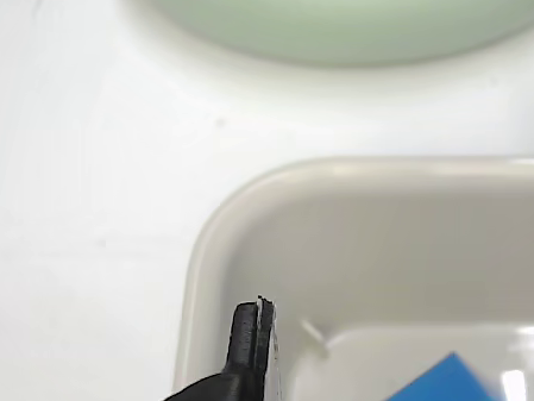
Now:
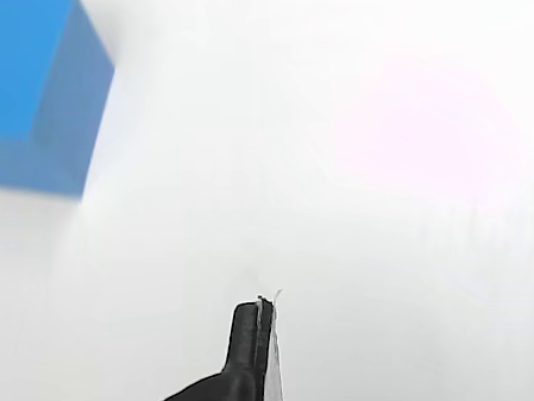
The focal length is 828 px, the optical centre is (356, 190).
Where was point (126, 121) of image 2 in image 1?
out of view
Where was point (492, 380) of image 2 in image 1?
out of view
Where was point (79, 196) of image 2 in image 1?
out of view
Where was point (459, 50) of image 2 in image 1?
out of view
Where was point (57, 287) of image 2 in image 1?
out of view
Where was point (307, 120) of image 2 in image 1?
out of view
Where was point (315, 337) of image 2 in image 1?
out of view
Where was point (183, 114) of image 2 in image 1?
out of view
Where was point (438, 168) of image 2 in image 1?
out of view
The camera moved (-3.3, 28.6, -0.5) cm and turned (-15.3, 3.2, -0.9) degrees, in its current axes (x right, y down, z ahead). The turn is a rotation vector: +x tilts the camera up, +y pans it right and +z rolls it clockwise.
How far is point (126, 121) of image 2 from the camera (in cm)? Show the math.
In image 1: out of view, so can't triangulate
Depth by eye ≈ 25.4 cm
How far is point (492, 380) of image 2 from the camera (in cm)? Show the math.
In image 1: out of view, so can't triangulate
Depth by eye ≈ 22.7 cm
